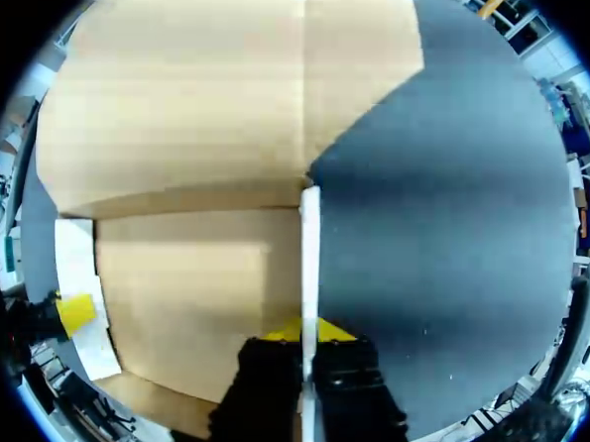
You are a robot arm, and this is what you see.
Operator: Could you check if pixel column 183, row 136 is closer to the camera than 7 centimeters? Answer yes or no.
Robot: No.
Operator: camera to pixel column 331, row 108 distance pls
Measure in centimetres.
Robot: 11.0 centimeters.
Operator: how far is it pixel column 331, row 108 to pixel column 414, row 126
Measure in centimetres.
Robot: 5.4 centimeters.
Operator: In this image, is pixel column 253, row 306 over 20 centimeters away from the camera? Answer yes or no.
Robot: No.
Operator: Judging from the image, how far is pixel column 399, row 143 from pixel column 452, row 240, in centimetres?
Robot: 6.8 centimeters.
Operator: Give me the depth of pixel column 414, row 126. Measure in centimetres.
Robot: 10.7 centimeters.
Operator: distance camera pixel column 452, row 240
Measure in centimetres.
Robot: 10.1 centimeters.
Operator: distance camera pixel column 145, row 254
Measure in centimetres.
Robot: 11.2 centimeters.
